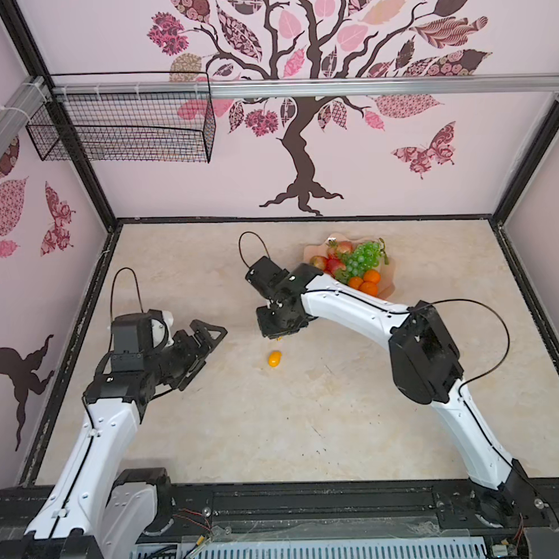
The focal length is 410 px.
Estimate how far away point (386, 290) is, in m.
1.030
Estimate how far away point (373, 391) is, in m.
0.908
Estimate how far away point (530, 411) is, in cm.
88.3
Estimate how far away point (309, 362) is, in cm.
94.4
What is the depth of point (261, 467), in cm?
81.0
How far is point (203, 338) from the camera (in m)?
0.731
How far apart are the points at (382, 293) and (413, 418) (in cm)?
29.9
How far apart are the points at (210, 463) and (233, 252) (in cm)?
54.8
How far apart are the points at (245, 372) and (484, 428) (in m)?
0.500
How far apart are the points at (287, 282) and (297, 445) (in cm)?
35.8
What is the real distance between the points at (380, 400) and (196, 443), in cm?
40.0
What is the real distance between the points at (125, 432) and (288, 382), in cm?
43.4
